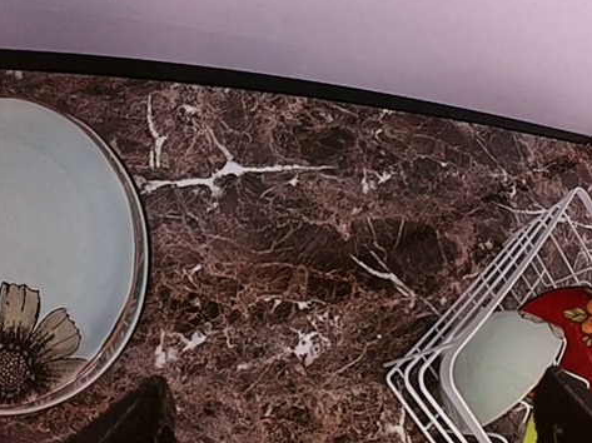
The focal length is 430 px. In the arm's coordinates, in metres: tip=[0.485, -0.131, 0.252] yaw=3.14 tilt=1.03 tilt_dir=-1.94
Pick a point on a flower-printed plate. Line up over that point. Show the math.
Flower-printed plate: at (51, 234)
Where the gripper would land: (188, 389)
Gap right in the picture ≈ -0.108 m
Gap up in the picture ≈ 0.079 m
Picture right, in the arm's axes = (cos(yaw), sin(yaw)) = (cos(3.14), sin(3.14)) = (-1.000, 0.002)
Picture up, in the arm's axes = (-sin(yaw), cos(yaw)) = (-0.002, -1.000)
Move = gap right × picture right + gap up × picture up = -0.108 × (-1.000, 0.002) + 0.079 × (-0.002, -1.000) = (0.108, -0.079) m
Target = tip + move = (0.485, -0.131) + (0.108, -0.079) = (0.593, -0.210) m
Distance to move = √(0.108² + (-0.079)²) = 0.134 m
Lined up before moving (within 0.02 m)? 0.134 ≥ 0.02, so no
